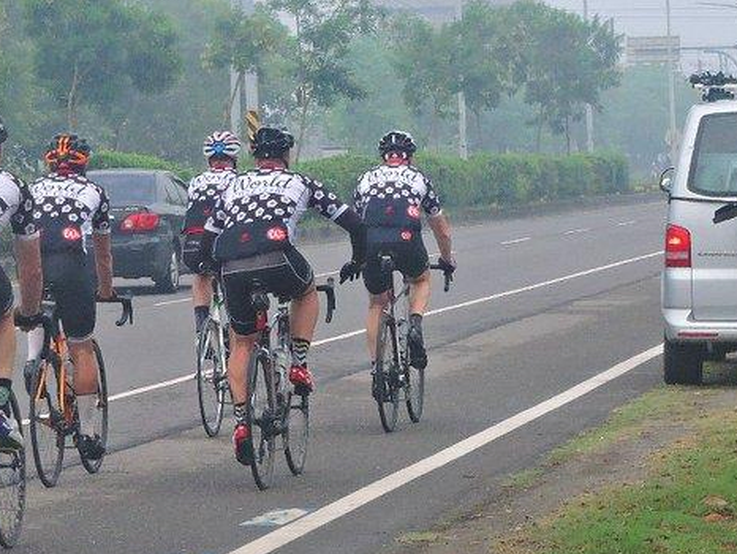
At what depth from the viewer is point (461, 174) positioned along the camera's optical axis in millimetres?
64870

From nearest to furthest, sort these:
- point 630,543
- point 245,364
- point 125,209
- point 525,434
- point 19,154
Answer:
1. point 630,543
2. point 245,364
3. point 525,434
4. point 125,209
5. point 19,154

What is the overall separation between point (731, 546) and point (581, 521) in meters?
1.07

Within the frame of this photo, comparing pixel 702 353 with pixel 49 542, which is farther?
pixel 702 353

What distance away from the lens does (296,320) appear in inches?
484

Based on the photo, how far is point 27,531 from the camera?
10686mm

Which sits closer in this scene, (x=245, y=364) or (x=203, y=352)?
(x=245, y=364)

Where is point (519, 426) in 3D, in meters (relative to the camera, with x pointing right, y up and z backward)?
(0.93, -0.92, -14.37)

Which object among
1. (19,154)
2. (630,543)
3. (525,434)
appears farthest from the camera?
(19,154)

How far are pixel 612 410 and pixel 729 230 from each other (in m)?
1.47

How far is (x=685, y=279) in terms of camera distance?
15479 mm

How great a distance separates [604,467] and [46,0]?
48578mm

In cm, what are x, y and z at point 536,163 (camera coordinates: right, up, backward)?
(545, 366, -7562)

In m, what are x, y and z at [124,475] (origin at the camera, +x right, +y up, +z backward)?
(-1.31, -1.07, -12.54)

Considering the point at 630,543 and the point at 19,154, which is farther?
the point at 19,154

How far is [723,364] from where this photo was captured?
17594mm

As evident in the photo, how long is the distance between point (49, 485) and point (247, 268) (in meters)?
1.58

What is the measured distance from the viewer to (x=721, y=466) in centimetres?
1160

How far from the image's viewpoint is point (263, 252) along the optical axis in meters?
11.8

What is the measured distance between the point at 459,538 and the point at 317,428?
15.2 ft

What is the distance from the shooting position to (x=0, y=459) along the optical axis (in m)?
9.94

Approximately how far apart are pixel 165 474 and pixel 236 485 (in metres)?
0.66

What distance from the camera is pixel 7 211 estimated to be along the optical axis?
9.70 meters
